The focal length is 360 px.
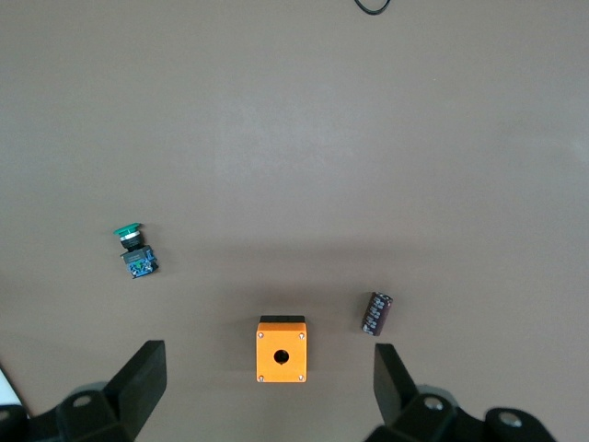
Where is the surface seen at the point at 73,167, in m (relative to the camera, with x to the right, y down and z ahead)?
(-0.341, -0.084, 0.538)

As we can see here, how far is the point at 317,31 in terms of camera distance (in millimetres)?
519

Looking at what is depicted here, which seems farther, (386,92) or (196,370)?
(196,370)

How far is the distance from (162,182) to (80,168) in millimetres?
127

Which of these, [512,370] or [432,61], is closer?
[432,61]

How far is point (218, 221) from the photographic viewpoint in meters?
0.55

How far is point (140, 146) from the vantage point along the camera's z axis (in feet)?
1.76

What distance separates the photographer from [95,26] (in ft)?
1.69

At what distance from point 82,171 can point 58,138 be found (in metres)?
0.06

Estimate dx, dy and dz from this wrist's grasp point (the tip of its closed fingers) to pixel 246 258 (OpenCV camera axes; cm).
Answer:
(-6.8, -0.4, 39.3)

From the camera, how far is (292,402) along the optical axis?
0.58m

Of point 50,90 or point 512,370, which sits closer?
point 50,90

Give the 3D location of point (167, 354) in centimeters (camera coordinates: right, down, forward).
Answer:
(-20.9, 21.5, 57.3)

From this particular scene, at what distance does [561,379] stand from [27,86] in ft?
3.15

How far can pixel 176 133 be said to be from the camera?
0.53 meters

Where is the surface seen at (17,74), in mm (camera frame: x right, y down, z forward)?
(-413, -219, 522)

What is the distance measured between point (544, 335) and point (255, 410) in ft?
1.60

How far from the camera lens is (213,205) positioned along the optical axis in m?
0.55

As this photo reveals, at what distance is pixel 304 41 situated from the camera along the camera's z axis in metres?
0.52

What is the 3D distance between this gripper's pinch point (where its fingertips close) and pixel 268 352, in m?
0.37

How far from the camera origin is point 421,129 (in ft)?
1.76

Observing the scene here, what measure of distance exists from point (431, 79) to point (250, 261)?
38.8cm

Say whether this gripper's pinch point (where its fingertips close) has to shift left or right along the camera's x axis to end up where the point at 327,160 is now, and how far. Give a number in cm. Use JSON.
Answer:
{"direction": "right", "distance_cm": 5.7}

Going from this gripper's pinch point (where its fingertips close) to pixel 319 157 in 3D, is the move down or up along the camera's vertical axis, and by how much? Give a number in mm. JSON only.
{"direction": "up", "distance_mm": 159}

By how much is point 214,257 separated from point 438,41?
0.47 metres
